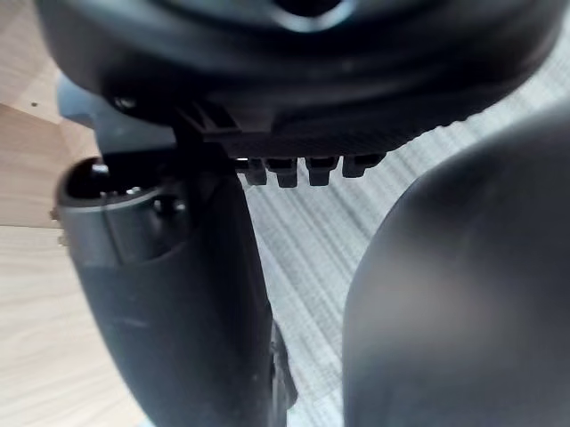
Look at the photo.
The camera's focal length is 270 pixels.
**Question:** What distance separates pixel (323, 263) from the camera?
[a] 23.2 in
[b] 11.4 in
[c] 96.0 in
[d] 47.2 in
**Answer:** [a]

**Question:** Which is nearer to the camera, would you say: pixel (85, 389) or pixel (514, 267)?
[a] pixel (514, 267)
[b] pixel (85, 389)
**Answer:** [a]

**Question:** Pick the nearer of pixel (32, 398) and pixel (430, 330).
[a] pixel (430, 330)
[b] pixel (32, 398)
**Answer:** [a]

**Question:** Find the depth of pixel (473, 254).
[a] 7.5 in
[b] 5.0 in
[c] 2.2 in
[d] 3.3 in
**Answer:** [d]

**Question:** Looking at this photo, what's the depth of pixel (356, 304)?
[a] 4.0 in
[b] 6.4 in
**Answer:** [b]

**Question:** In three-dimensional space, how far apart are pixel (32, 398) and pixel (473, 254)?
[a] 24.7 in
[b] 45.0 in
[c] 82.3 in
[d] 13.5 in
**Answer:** [a]

